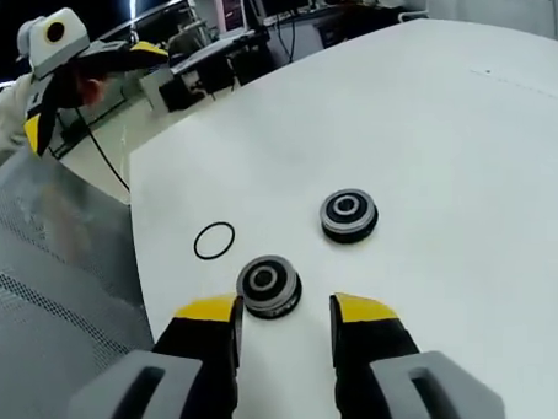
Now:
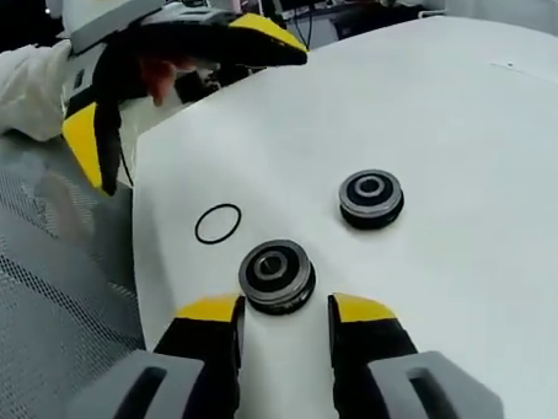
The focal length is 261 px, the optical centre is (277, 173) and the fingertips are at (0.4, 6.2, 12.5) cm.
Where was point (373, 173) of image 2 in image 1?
[349, 193]
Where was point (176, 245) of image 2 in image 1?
[176, 261]
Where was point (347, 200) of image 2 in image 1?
[326, 219]
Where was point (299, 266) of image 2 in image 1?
[287, 277]
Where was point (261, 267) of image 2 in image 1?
[254, 279]
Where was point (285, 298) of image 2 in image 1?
[277, 305]
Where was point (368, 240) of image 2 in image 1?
[347, 252]
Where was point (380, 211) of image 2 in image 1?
[355, 228]
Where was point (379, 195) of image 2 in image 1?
[354, 213]
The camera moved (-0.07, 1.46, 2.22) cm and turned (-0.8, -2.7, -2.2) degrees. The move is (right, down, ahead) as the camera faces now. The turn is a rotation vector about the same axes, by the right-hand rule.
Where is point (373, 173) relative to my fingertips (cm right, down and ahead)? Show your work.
Same point in image 1: (349, 193)
Lens distortion: small
Corrected for the turn = (349, 193) rotated by (0.8, 2.7, 2.2) degrees = (362, 193)
Parallax in y = 193 - 173 = 20 px
Pixels from centre = 193 - 173 = 20 px
Depth = (focal length * move down - pixels from centre * move ahead) / parallax = (261 * 1.46 - 20 * 2.22) / 20 = (381.06 - 44.4) / 20 = 336.66 / 20 = 16.8 cm
Right of the camera ≈ 6.5 cm
Down from the camera ≈ 0.0 cm
Offset = (right, down, depth) - fingertips = (6.5, 0.0, 16.8) - (0.4, 6.2, 12.5) = (6.1, -6.2, 4.3) cm
Between the fingers? no
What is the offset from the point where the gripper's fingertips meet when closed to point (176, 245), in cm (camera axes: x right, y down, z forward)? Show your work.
Same point in image 1: (176, 261)
Lens distortion: too large to triangulate
Estimated depth ≈ 20.3 cm
Right of the camera ≈ -8.6 cm
Down from the camera ≈ 6.0 cm
Offset = (right, down, depth) - fingertips = (-8.6, 6.0, 20.3) - (0.4, 6.2, 12.5) = (-9.0, -0.2, 7.8) cm
Between the fingers? no
